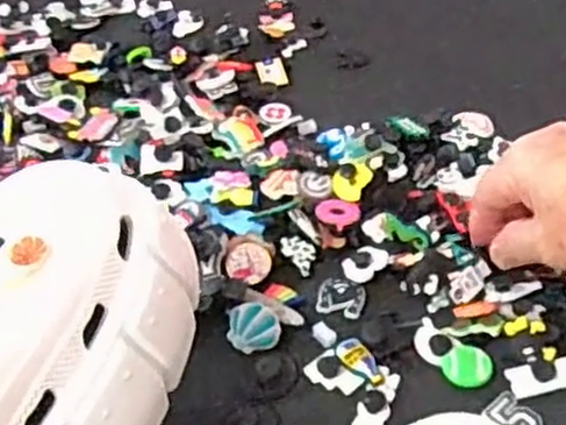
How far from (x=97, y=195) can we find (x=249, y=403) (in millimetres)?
136

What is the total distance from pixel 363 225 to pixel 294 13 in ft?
0.87

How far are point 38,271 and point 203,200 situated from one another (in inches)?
8.17

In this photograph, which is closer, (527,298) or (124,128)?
(527,298)

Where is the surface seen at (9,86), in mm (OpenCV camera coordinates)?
(-192, -89, 574)

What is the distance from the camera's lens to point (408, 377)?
401 mm

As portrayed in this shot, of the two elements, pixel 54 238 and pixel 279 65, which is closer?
pixel 54 238

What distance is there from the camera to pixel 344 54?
0.62 metres

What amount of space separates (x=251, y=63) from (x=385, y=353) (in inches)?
10.59

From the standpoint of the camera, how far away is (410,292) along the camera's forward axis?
438 millimetres

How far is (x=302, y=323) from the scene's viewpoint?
0.42m

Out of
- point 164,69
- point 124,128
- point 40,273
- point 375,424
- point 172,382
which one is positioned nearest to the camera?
point 40,273

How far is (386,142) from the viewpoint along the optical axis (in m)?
0.52

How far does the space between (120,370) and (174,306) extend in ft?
0.13

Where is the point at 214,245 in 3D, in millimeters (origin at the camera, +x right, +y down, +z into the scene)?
(-39, 18, 461)

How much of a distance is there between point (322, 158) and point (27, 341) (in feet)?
0.85

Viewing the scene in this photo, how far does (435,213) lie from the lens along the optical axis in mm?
470

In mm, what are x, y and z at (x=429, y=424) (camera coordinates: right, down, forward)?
(55, 79, 306)

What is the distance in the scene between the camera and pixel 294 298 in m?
0.43

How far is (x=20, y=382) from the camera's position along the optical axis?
275 millimetres

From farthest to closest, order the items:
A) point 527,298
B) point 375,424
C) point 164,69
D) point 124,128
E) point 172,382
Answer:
point 164,69
point 124,128
point 527,298
point 375,424
point 172,382

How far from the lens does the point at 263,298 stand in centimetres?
43.3

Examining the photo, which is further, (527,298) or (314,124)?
(314,124)
